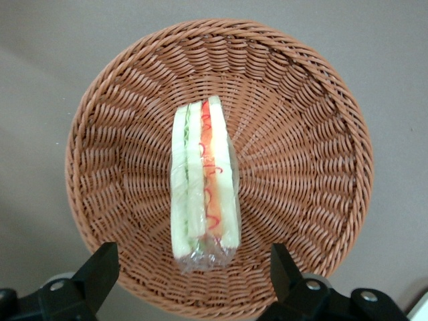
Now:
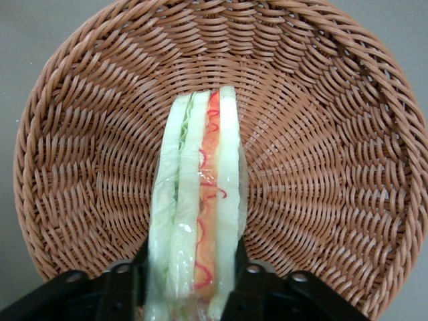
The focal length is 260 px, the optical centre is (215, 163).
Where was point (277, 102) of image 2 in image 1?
[253, 103]
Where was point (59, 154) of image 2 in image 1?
[95, 163]
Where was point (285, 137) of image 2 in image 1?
[262, 128]
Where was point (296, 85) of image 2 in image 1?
[266, 88]
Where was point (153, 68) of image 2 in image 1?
[157, 90]
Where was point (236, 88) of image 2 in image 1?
[220, 96]
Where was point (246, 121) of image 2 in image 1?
[231, 120]
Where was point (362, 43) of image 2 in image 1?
[304, 54]
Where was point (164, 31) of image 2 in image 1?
[163, 63]
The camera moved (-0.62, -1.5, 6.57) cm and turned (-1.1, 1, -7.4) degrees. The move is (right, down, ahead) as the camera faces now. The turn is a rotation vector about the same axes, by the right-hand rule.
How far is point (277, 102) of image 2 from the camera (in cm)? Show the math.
In image 1: (253, 103)
Lens distortion: small
Corrected for the turn = (253, 103) rotated by (1.1, -1, 7.4) degrees = (256, 103)
Disparity in x = 256 − 277 = -21 px
Pixels from centre = 256 − 215 = 41 px
Depth = (focal length × move right − pixels from centre × move ahead) ÷ disparity = (260 × (-0.62) − 41 × 6.57) ÷ (-21) = (-161.2 − 269.37) ÷ (-21) = -430.57 ÷ (-21) = 20.5 cm
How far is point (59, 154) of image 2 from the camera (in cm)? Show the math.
In image 1: (95, 163)
Lens distortion: small
Corrected for the turn = (95, 163) rotated by (1.1, -1, 7.4) degrees = (91, 142)
Disparity in x = 91 − 59 = 32 px
Pixels from centre = 91 − 215 = -124 px
Depth = (focal length × move right − pixels from centre × move ahead) ÷ disparity = (260 × (-0.62) − (-124) × 6.57) ÷ 32 = (-161.2 − (-814.68)) ÷ 32 = 653.48 ÷ 32 = 20.4 cm
